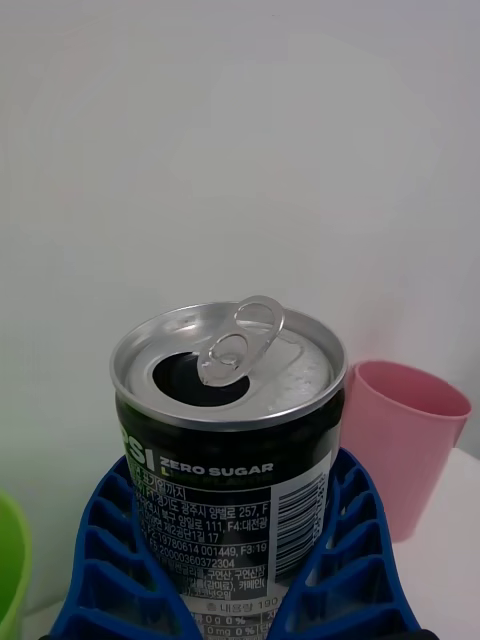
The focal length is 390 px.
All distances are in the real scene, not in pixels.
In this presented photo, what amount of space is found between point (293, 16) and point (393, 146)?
0.674 ft

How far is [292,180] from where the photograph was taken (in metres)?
0.409

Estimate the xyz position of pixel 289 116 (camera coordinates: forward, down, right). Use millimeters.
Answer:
(381, -200, 50)

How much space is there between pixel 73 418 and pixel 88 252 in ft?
0.507

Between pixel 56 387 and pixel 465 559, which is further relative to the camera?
pixel 465 559

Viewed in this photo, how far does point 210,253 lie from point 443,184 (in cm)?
40.8

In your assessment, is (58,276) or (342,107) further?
(342,107)

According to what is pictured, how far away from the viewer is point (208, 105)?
0.328 m

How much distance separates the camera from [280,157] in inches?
15.36

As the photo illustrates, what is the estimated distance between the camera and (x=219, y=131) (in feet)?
1.122

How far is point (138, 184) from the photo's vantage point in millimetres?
315

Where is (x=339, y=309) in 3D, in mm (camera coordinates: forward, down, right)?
(536, -17, 138)

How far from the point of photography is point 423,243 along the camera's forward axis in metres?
0.601

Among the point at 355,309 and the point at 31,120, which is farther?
the point at 355,309

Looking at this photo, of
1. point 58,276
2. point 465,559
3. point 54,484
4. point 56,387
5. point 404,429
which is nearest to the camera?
point 58,276

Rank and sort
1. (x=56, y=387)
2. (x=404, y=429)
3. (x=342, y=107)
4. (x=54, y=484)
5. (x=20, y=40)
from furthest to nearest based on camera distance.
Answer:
1. (x=404, y=429)
2. (x=342, y=107)
3. (x=54, y=484)
4. (x=56, y=387)
5. (x=20, y=40)

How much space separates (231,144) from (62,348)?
0.760 feet

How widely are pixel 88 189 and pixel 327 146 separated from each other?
260mm

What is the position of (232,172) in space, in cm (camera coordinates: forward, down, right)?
(36.3, -13.9, -0.6)

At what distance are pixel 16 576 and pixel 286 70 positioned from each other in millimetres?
445

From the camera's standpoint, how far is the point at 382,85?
0.442 metres

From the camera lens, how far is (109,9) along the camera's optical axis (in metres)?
0.264

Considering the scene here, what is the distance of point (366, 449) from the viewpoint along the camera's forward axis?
54.8 cm
